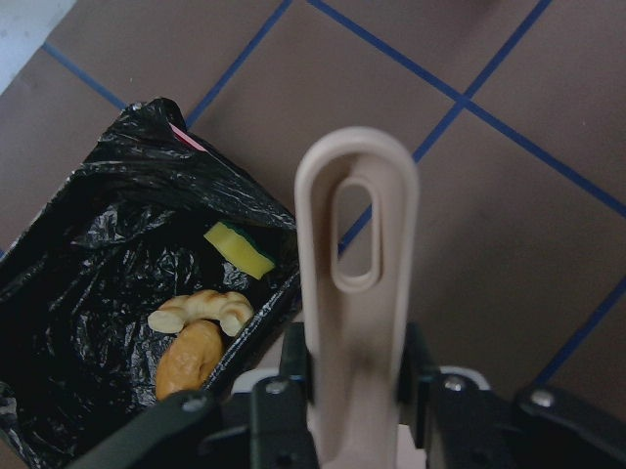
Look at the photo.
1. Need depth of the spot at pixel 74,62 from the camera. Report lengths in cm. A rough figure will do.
about 58 centimeters
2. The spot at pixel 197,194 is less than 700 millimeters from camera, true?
yes
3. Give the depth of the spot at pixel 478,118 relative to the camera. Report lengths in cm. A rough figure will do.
about 48 centimeters
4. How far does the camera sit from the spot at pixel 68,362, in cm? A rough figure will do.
about 49 centimeters
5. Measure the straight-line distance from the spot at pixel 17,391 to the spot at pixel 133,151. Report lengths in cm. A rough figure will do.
about 26 centimeters
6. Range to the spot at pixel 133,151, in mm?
about 438 millimeters
